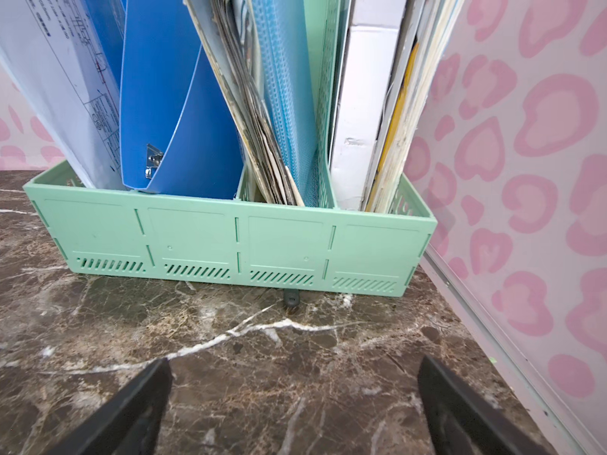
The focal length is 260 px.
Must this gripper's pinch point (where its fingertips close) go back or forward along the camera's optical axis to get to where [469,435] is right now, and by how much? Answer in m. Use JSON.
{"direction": "back", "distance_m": 0.023}

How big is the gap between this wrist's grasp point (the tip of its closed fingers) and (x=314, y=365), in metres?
0.123

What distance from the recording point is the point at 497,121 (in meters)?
0.317

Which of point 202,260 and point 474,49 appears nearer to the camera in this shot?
point 202,260

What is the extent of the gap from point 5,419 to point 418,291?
34.2 centimetres

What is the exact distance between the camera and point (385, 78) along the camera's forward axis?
202 mm

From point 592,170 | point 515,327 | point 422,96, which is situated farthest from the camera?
point 515,327

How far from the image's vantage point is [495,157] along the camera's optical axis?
321 mm

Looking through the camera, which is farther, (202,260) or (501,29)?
(501,29)

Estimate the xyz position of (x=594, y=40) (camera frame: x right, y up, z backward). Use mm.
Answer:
(259, 156, -238)

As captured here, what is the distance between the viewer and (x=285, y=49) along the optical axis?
16.0 centimetres

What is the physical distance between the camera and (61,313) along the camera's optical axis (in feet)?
0.688

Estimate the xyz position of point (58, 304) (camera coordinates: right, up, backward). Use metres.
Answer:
(-0.218, -0.064, -0.216)

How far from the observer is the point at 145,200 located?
0.656 ft

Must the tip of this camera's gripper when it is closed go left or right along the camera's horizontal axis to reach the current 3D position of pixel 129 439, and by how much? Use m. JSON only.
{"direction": "left", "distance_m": 0.049}

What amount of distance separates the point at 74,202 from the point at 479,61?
1.518 ft

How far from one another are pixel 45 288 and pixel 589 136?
0.518m

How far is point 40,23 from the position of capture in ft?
0.527

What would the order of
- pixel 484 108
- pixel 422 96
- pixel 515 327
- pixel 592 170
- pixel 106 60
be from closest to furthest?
pixel 422 96 → pixel 106 60 → pixel 592 170 → pixel 515 327 → pixel 484 108

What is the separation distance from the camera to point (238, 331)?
22.0 centimetres

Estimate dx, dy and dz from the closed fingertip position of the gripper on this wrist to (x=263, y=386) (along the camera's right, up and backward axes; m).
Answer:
(-0.027, -0.060, -0.094)

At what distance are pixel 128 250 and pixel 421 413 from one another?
27.3 centimetres

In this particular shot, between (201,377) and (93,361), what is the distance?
8.3cm

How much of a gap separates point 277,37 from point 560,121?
0.291 metres

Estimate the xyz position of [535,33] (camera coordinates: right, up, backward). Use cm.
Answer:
(24.2, 18.9, -27.7)

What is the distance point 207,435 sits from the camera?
162 millimetres

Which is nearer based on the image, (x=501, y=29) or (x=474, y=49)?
(x=501, y=29)
